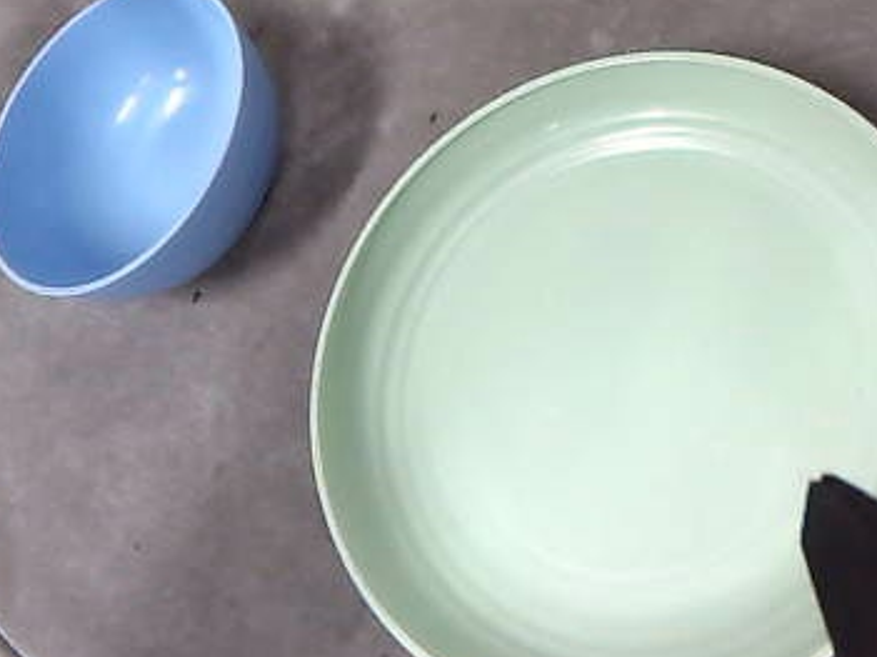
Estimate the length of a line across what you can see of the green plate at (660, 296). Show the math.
True size ≈ 19.7 cm
Edges: (416, 656), (861, 120)
Size in the image = √((861 − 416)² + (656 − 120)²) = 697 px
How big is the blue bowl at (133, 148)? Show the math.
True size ≈ 13.1 cm
Edges: (30, 289), (231, 21)
Size in the image = √((231 − 30)² + (289 − 21)²) = 335 px
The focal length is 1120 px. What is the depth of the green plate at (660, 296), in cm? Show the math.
Distance = focal length × true size ÷ size in the image = 1120 × 19.7 ÷ 697 = 31.7 cm
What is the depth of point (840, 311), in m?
0.323
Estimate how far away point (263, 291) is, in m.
0.440
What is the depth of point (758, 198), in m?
0.348
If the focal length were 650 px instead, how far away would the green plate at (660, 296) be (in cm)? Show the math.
Distance = focal length × true size ÷ size in the image = 650 × 19.7 ÷ 697 = 18.4 cm
